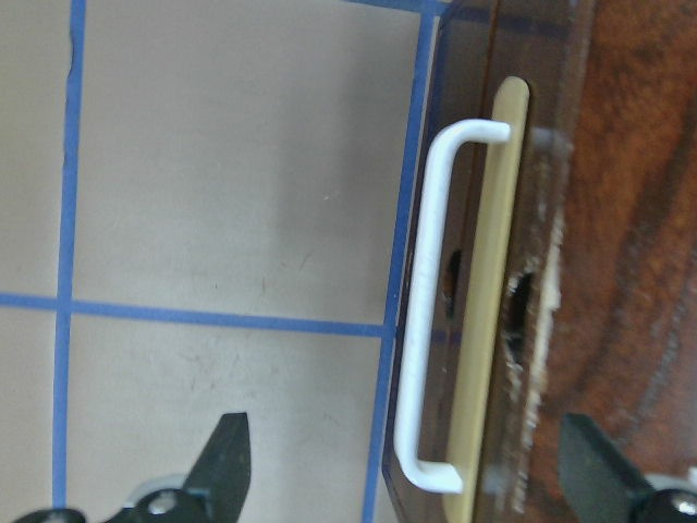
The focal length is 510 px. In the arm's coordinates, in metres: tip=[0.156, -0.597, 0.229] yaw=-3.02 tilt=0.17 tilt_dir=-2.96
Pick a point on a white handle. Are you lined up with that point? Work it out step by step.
White handle: pixel (431, 476)
Going straight down, the gripper lands at: (328, 254)
Gap right in the picture: about 0.032 m
Gap up in the picture: about -0.078 m
Picture right, in the arm's axes = (cos(yaw), sin(yaw)) = (cos(-3.02), sin(-3.02)) = (-0.993, -0.121)
Picture up, in the arm's axes = (-sin(yaw), cos(yaw)) = (0.121, -0.993)
Move = gap right * picture right + gap up * picture up = 0.032 * (-0.993, -0.121) + (-0.078) * (0.121, -0.993) = (-0.041, 0.074) m
New position = tip + move = (0.156, -0.597) + (-0.041, 0.074) = (0.115, -0.523) m
Distance to move = sqrt((-0.041)^2 + 0.074^2) = 0.085 m
Lined up (within 0.02 m)? 0.085 >= 0.02, so no
